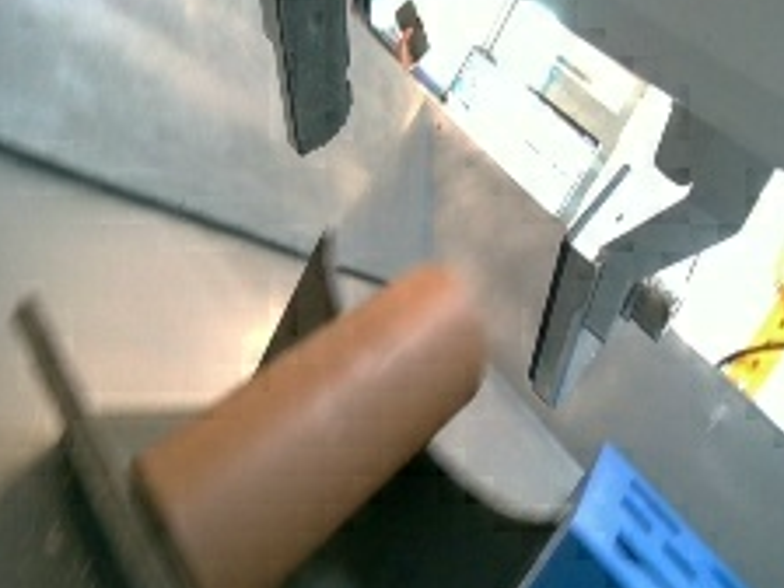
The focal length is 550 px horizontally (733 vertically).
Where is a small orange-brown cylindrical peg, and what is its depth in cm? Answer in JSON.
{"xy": [253, 488], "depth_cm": 12.8}
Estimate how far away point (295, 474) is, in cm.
13.4
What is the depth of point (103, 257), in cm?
25.5
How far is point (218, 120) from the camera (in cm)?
37.5
